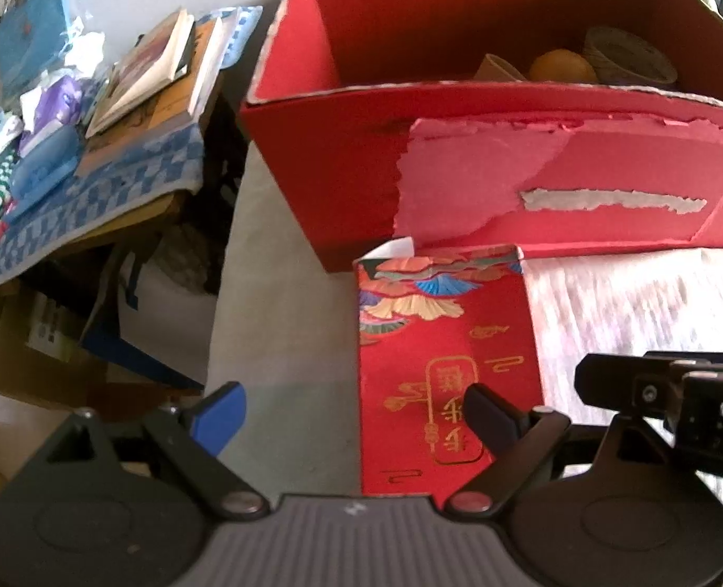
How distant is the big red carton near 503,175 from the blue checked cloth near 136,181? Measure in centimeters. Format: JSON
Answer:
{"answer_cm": 35.1}
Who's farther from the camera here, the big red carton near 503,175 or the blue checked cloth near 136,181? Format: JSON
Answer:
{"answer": "blue checked cloth"}
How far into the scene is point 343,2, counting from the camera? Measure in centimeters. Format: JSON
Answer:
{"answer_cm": 22.9}
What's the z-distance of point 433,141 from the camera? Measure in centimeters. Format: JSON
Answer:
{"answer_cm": 13.2}
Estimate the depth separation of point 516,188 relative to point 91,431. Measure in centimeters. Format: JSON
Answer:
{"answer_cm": 8.4}
